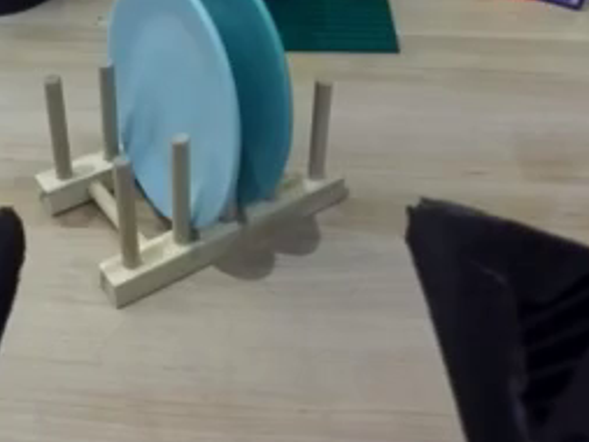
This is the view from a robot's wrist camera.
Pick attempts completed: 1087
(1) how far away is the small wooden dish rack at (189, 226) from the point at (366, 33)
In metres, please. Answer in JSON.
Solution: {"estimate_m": 0.220}
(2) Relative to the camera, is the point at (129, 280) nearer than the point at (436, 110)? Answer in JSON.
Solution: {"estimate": true}
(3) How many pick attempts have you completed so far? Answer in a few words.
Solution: 1087 pick attempts
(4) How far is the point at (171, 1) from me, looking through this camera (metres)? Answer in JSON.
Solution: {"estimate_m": 0.335}
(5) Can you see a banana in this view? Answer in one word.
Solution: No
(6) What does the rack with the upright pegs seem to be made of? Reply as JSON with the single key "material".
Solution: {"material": "wood"}
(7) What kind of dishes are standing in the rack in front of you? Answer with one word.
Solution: Plates
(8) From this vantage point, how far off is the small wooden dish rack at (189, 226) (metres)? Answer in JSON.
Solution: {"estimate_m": 0.369}
